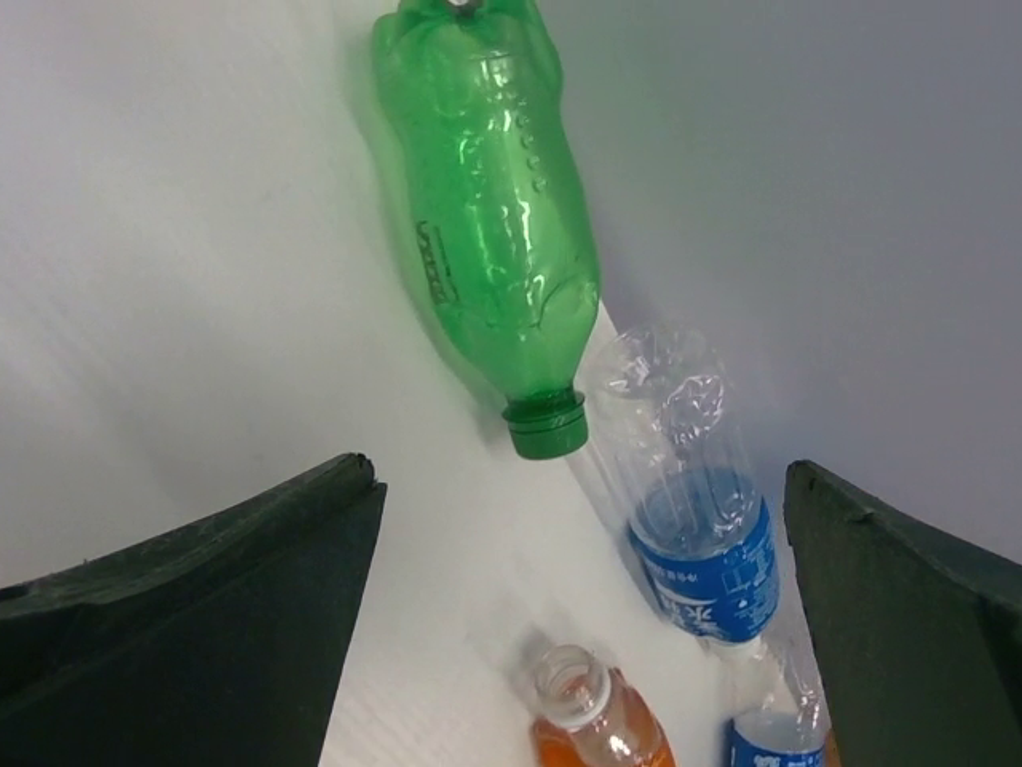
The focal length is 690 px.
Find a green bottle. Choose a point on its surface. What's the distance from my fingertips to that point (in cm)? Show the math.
Where the fingertips would meet: pixel (577, 470), depth ~ 14.9 cm
Green bottle: pixel (467, 56), depth ~ 20.6 cm
Forward = object depth - fingertip depth = 20.6 - 14.9 = 5.7 cm
Right of the fingertips ~ -3.5 cm
Down from the fingertips ~ -11.7 cm
Straight-line distance = sqrt(forward**2 + right**2 + down**2) = sqrt(5.7**2 + (-3.5)**2 + (-11.7)**2) = 13.5 cm
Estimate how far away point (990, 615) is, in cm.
6.9
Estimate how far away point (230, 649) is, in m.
0.09
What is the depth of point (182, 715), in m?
0.08
